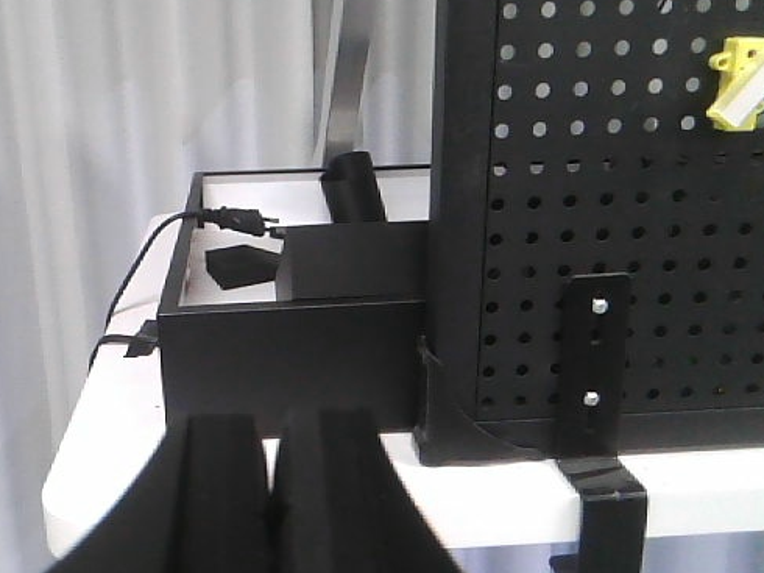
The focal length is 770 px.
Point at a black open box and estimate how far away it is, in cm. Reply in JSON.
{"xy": [289, 309], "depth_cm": 38.0}
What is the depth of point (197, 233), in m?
0.593
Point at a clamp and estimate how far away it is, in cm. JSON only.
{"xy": [602, 473], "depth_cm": 35.9}
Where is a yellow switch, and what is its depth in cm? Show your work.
Position in the image: (744, 80)
Edges: (746, 36), (746, 130)
Size in the image = 130 - 36 = 94 px
Actual size ~ 3.8 cm
Depth = focal length * actual size / size in the image = 770 * 3.8 / 94 = 31.1 cm
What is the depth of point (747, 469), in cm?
36.7
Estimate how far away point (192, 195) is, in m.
0.685
